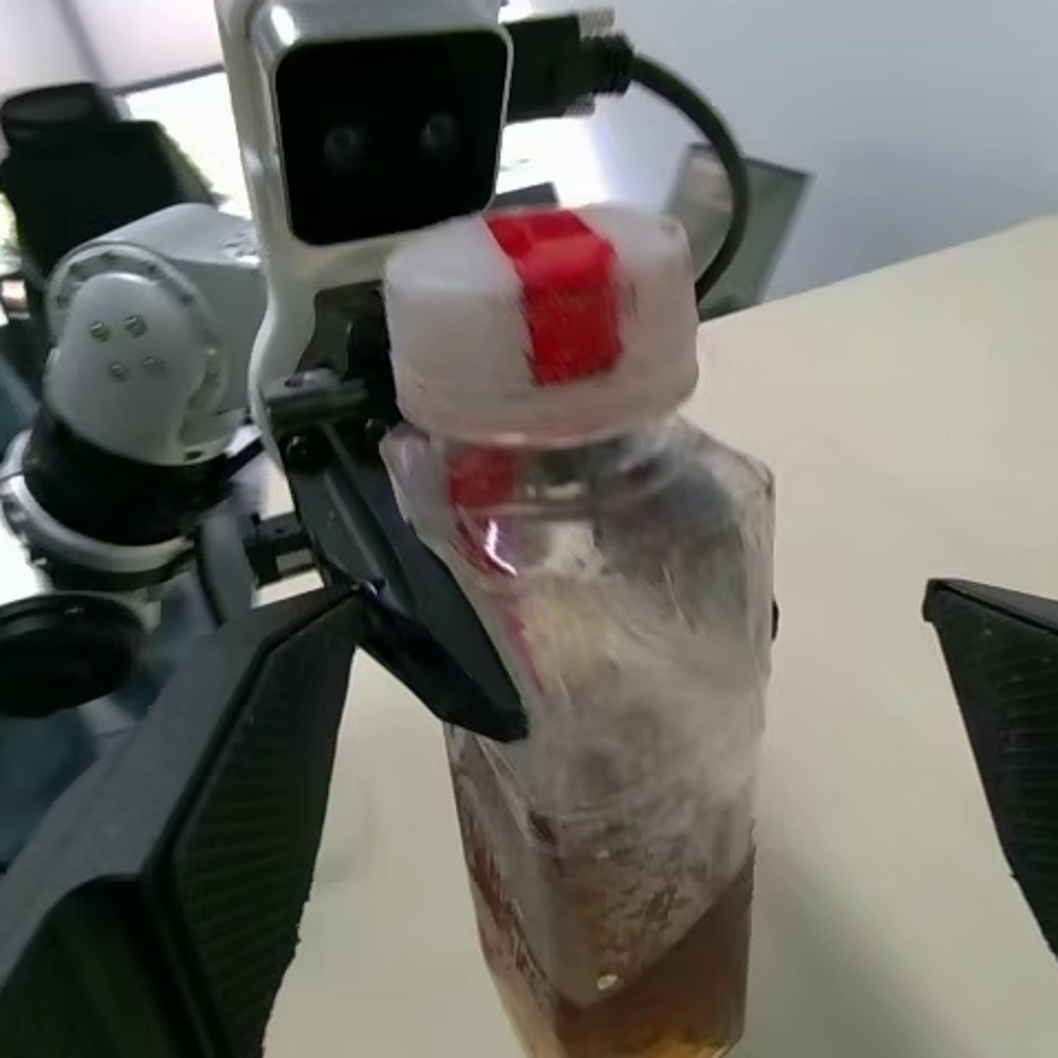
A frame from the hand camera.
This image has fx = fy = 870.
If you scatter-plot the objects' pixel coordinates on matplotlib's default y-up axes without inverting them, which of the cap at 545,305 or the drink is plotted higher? the drink
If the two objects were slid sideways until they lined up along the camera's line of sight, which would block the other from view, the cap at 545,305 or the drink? the cap
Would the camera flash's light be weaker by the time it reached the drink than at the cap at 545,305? yes
